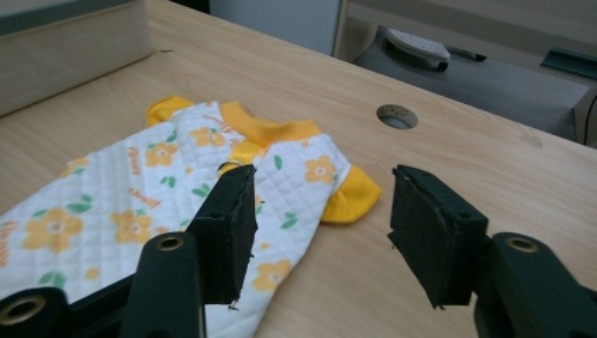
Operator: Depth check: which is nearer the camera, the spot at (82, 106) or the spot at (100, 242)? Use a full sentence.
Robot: Comparing how far the spot at (82, 106) and the spot at (100, 242) are from the camera, the nearer is the spot at (100, 242).
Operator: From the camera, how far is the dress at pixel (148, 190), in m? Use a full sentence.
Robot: From where the picture was taken, the dress at pixel (148, 190) is about 0.237 meters away.
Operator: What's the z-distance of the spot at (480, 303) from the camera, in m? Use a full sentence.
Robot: Looking through the camera, the spot at (480, 303) is about 0.070 meters away.
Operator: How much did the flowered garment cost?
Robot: Can't tell from the photo
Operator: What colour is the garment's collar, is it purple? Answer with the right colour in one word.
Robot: Yellow
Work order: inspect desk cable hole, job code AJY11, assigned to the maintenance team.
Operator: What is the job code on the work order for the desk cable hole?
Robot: The job code is AJY11.
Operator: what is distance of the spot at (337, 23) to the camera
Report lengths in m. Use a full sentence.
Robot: From where the picture was taken, the spot at (337, 23) is about 1.318 meters away.
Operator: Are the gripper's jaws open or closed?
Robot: They are open
